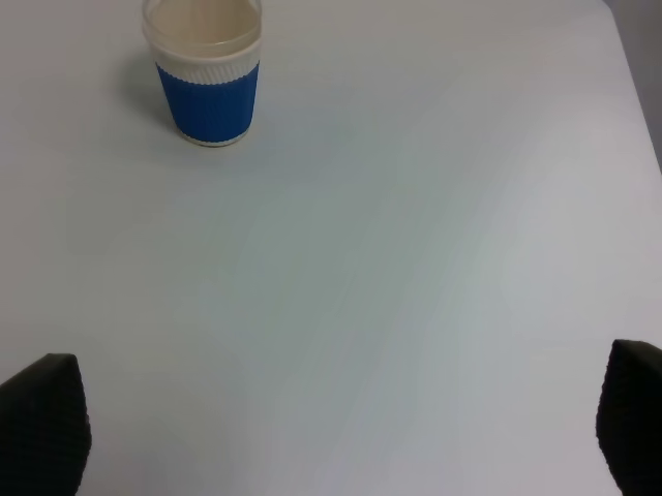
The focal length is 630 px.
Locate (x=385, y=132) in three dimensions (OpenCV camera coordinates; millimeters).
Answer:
(33, -74, 400)

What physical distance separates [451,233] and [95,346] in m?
0.195

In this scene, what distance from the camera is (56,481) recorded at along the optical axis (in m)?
0.106

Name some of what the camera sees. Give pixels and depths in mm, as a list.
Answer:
- blue-sleeved cup [204,73]: 322 mm

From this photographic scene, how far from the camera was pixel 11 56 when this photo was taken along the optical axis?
1.305 ft

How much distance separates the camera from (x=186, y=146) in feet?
1.220

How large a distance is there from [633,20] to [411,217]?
0.314 metres

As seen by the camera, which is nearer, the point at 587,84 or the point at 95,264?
the point at 95,264

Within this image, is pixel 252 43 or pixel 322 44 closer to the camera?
pixel 252 43

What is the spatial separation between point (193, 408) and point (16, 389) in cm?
18.5

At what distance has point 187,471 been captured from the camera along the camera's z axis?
26.2cm

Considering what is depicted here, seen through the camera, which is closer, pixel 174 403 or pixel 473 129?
pixel 174 403

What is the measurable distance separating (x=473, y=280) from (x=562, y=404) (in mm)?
76

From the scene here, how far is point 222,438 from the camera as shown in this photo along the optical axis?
27.2 centimetres

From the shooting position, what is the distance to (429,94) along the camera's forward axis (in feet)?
1.402

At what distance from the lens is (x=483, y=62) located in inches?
17.95

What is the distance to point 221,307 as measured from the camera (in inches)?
12.19

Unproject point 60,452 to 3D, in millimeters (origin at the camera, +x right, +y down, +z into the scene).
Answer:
(-46, 34, 107)
